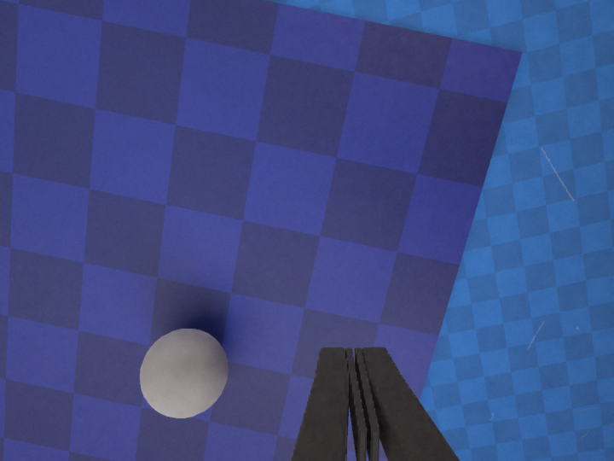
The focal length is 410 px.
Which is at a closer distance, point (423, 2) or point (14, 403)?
point (423, 2)

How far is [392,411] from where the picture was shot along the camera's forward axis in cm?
10.8

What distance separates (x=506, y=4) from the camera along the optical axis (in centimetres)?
18.3

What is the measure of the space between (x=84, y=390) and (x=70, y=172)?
0.13 m

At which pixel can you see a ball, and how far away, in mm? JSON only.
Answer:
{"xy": [183, 373], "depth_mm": 186}

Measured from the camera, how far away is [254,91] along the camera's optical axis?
7.69 inches

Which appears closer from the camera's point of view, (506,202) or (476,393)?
(506,202)

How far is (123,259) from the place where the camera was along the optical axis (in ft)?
0.71

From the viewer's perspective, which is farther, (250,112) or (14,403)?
(14,403)

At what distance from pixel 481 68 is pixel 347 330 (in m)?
0.15

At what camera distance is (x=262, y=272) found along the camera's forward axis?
215mm

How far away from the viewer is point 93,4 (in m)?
0.19

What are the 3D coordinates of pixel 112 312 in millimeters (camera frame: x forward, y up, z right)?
(225, -46, -108)

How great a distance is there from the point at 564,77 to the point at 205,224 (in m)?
0.19

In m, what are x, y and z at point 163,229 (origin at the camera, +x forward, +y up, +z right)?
(0.213, 0.001, -0.075)

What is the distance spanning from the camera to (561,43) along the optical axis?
0.18 m

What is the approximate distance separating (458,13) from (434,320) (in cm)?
15.0

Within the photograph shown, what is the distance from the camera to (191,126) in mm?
200
